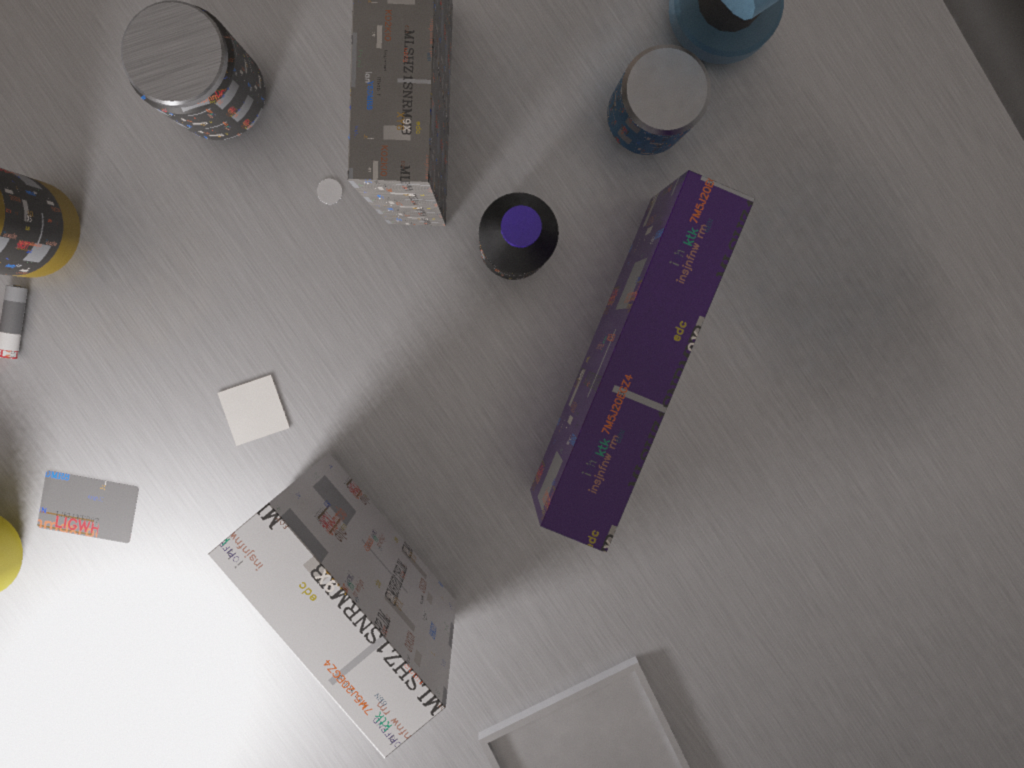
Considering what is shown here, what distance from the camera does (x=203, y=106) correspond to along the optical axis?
85.4cm

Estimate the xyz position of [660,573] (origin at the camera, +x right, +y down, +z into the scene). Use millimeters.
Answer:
(139, 178, 1015)

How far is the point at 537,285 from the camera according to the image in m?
0.997

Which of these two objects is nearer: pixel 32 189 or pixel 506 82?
pixel 32 189

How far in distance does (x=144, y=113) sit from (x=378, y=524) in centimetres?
42.8

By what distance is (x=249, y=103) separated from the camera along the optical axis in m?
0.930

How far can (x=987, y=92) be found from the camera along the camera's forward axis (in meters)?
0.998

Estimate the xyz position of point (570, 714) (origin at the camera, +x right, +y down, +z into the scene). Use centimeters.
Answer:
(5.5, 31.1, 101.7)

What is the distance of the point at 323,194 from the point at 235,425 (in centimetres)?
22.6

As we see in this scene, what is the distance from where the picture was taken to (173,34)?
0.832 metres

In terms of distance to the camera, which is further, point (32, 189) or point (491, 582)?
point (491, 582)

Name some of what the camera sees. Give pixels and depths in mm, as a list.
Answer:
- can (658,99): 881 mm
- tile (253,410): 993 mm

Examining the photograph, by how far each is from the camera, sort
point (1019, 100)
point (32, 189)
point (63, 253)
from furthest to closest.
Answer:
point (63, 253)
point (32, 189)
point (1019, 100)

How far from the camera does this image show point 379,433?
100.1 centimetres

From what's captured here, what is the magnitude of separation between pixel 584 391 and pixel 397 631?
25.6 cm

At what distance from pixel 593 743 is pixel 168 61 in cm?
70.4

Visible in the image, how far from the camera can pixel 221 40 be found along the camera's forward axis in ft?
2.738

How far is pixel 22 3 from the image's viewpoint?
3.187 feet
